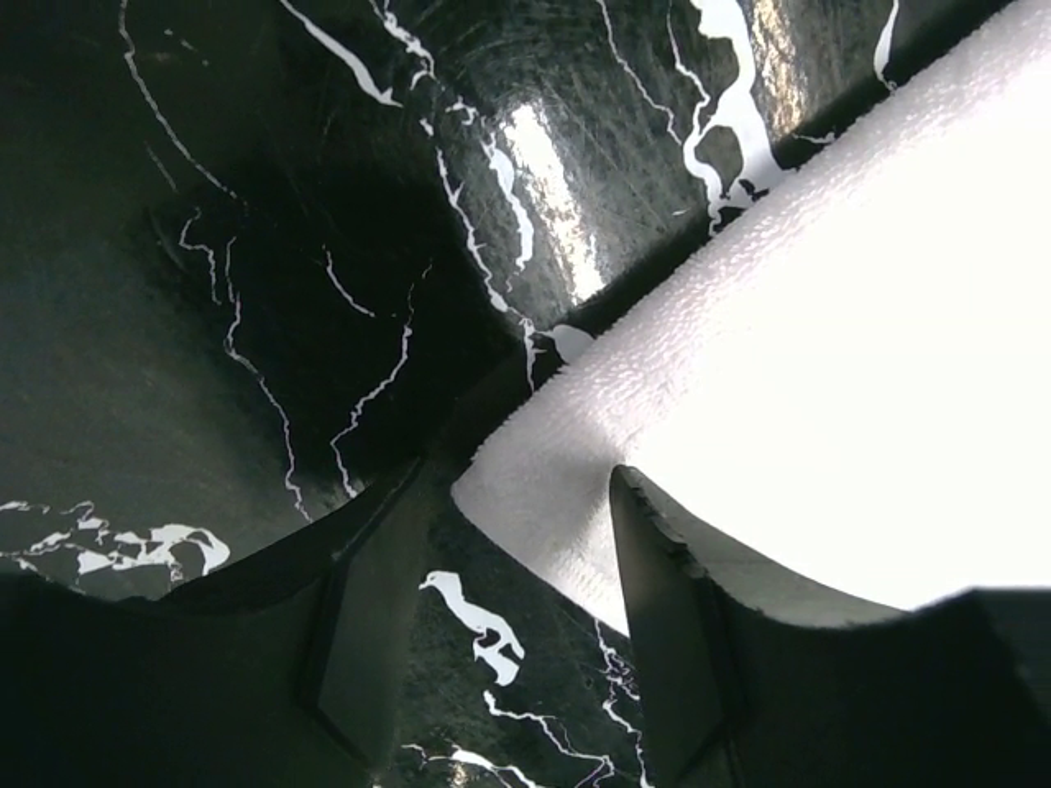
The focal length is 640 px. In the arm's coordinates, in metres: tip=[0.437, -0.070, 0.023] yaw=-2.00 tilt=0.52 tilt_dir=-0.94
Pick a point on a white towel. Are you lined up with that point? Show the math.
White towel: pixel (830, 384)
Going straight down, the gripper lands at: (519, 482)
Offset right in the image ≈ 0.080 m
Offset up in the image ≈ 0.017 m
Image right, in the arm's axes = (cos(yaw), sin(yaw)) = (cos(-2.00), sin(-2.00)) = (-0.416, -0.909)
Image up, in the arm's axes = (-sin(yaw), cos(yaw)) = (0.909, -0.416)
Move = offset right * image right + offset up * image up = 0.080 * (-0.416, -0.909) + 0.017 * (0.909, -0.416) = (-0.018, -0.080) m
Target = tip + move = (0.437, -0.070) + (-0.018, -0.080) = (0.419, -0.150) m
Length of the move = sqrt((-0.018)^2 + (-0.080)^2) = 0.082 m
Lined up (within 0.02 m)? 0.082 >= 0.02, so no
